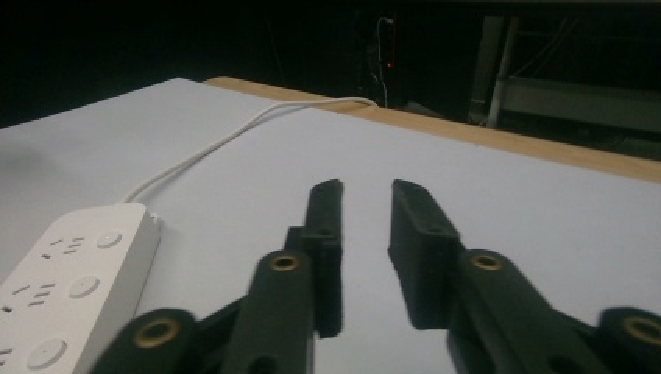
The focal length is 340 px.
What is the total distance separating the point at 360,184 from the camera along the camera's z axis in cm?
35.3

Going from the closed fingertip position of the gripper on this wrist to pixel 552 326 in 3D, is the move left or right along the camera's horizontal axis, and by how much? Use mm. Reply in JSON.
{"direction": "right", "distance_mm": 26}

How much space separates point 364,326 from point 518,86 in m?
1.84

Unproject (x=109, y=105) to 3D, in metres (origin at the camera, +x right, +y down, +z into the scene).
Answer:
(-0.384, -0.142, 0.587)

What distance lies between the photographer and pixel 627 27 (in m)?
1.55

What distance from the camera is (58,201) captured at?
0.34m

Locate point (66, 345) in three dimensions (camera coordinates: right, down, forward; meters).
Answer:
(-0.136, 0.082, 0.173)

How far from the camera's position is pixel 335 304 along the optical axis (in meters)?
0.08

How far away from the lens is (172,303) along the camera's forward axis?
233 mm

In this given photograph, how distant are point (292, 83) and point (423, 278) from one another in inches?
68.87

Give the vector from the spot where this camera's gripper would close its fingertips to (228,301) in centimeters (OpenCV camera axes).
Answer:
(-7.9, 7.2, 12.0)

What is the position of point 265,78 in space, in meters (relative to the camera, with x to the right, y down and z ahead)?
(-0.313, -0.527, 1.650)

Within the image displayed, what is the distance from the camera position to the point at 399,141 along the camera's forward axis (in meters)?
0.44

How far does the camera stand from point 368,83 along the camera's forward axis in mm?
2120

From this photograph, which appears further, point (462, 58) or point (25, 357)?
point (462, 58)

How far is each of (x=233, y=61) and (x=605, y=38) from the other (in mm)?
1744

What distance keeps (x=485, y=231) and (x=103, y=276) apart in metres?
0.29

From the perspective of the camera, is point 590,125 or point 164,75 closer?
point 164,75

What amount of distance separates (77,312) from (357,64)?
1836 millimetres

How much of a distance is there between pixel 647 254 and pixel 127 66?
3.654 ft

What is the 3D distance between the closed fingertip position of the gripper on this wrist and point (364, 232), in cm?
18.2

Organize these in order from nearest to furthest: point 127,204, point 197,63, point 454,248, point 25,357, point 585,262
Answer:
point 454,248 < point 25,357 < point 585,262 < point 127,204 < point 197,63

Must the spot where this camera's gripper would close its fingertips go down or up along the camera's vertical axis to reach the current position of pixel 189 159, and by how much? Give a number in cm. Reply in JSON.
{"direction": "up", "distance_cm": 3.8}

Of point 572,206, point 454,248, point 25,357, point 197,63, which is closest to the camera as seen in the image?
point 454,248

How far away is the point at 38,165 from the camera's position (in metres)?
0.41

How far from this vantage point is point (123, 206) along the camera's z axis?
0.28 meters

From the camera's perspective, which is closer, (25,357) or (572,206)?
(25,357)
